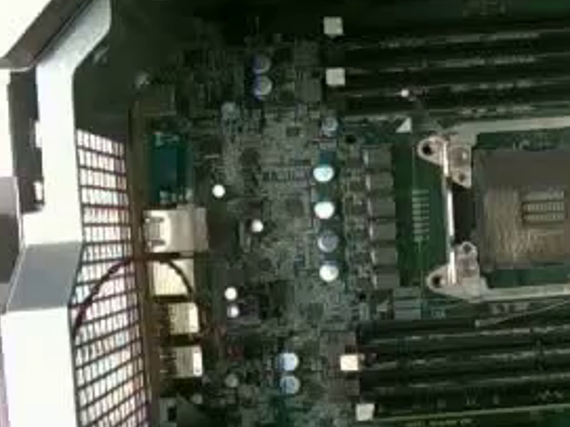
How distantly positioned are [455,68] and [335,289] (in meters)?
0.11

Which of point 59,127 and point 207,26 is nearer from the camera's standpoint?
point 59,127

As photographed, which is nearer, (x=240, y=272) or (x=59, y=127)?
(x=59, y=127)

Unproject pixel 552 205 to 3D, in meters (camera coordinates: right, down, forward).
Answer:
(0.112, -0.004, 0.338)

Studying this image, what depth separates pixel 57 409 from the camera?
0.685ft

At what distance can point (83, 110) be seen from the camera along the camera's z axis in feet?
0.76

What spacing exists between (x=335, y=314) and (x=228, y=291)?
1.81 inches

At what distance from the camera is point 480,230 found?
340 millimetres

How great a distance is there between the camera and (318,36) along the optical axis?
1.138ft

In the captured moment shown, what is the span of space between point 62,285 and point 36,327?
0.039 feet

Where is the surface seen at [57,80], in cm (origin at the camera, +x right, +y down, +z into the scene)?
(-5.8, -3.4, 22.6)

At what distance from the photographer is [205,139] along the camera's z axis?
35.7 centimetres

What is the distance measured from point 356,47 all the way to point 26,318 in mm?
188

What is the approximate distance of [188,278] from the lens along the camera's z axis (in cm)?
33.0

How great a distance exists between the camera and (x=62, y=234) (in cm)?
22.5

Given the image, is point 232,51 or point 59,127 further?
point 232,51

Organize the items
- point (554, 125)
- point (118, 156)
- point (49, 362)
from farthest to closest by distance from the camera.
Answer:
point (554, 125) → point (118, 156) → point (49, 362)

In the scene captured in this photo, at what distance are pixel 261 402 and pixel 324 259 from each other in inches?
2.62

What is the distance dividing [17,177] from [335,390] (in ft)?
0.57

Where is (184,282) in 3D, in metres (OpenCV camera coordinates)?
(-0.038, 0.027, 0.329)

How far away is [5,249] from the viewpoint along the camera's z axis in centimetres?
37.1

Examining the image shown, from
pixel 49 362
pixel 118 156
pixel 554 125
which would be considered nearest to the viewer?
pixel 49 362

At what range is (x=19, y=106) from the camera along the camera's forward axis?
227 mm
